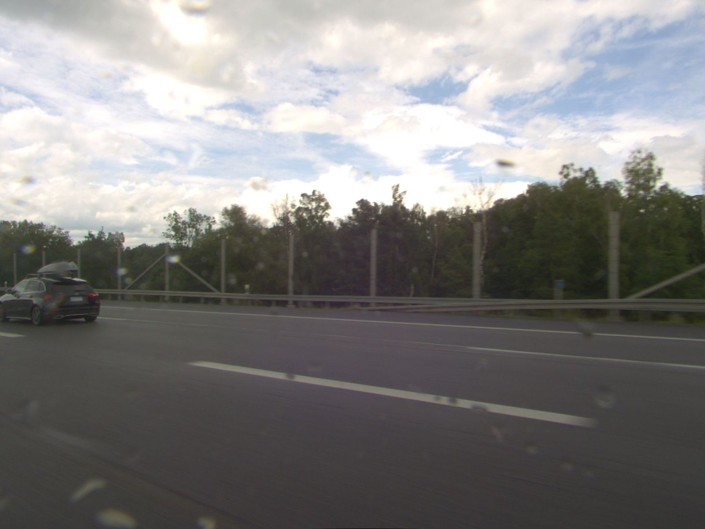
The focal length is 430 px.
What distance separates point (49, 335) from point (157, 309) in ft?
29.4

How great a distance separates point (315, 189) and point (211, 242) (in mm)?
18265

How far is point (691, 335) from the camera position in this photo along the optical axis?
10.7 metres

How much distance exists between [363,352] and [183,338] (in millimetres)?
4611

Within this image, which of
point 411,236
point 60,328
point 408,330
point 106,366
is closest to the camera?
point 106,366

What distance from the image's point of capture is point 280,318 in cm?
1564

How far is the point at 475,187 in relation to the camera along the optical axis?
52.4 meters

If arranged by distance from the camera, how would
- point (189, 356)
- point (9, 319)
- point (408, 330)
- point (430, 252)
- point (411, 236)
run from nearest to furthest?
point (189, 356), point (408, 330), point (9, 319), point (411, 236), point (430, 252)

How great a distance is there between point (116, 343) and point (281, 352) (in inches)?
160

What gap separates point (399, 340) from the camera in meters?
9.93

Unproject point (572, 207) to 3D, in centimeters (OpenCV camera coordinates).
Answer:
(2513, -624, 4892)

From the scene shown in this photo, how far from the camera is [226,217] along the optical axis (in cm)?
6259

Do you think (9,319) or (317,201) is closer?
(9,319)

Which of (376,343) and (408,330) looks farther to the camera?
(408,330)

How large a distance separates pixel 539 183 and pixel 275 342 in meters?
57.8

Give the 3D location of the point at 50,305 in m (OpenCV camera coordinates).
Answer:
(-9.44, 1.24, 13.78)

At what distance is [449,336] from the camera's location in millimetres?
10570

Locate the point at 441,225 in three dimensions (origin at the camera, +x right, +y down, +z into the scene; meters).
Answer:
(13.12, -5.44, 63.16)

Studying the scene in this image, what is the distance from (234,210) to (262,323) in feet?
160

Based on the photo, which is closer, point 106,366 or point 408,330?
point 106,366

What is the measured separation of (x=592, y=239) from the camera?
4563cm

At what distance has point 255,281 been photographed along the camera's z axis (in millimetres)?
57046

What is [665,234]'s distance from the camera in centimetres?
4309
